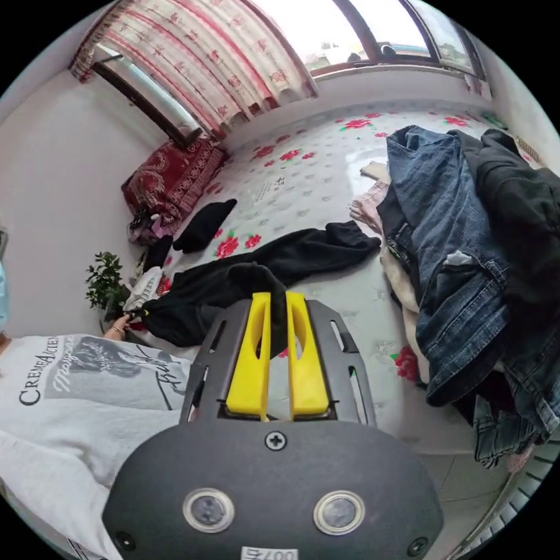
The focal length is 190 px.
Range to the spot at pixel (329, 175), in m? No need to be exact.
0.80 meters
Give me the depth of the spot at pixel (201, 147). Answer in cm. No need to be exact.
148 centimeters
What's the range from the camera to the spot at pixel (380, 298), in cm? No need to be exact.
45 centimeters
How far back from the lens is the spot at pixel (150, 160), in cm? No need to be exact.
119 centimeters
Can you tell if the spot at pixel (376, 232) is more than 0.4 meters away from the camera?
yes
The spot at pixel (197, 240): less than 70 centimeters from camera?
no
